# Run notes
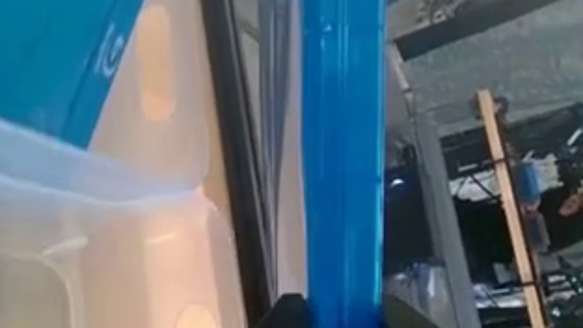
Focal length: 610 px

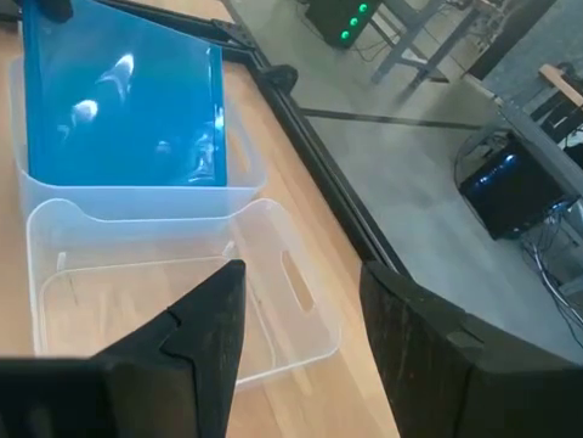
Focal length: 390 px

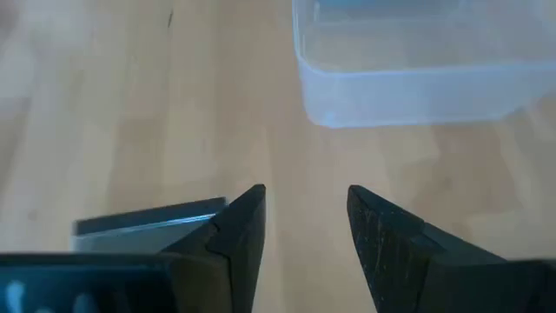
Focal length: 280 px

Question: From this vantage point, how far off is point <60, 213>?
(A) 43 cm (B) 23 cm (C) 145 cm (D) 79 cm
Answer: B

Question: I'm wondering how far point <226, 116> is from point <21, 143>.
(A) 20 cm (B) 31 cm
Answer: A

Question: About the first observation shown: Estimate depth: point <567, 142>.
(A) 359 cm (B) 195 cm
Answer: A

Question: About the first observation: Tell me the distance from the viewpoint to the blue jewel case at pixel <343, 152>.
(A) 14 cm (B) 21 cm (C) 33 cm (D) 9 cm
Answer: D

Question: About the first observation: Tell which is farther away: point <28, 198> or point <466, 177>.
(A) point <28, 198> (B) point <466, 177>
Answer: B

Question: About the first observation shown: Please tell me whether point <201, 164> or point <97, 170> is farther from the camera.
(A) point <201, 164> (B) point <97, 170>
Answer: A

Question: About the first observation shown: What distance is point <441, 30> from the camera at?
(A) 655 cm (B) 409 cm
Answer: B

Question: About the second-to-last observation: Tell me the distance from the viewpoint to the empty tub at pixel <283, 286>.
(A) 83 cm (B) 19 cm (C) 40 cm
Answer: C

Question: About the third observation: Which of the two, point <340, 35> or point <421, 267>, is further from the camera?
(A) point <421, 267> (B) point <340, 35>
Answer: B

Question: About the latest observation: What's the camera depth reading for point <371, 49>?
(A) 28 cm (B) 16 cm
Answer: A

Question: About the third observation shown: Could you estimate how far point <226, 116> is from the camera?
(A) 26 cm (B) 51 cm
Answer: A

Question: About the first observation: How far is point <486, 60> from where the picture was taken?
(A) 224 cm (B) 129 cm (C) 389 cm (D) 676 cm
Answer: C

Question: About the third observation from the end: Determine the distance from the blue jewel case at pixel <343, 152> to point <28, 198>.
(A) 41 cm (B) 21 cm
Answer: B

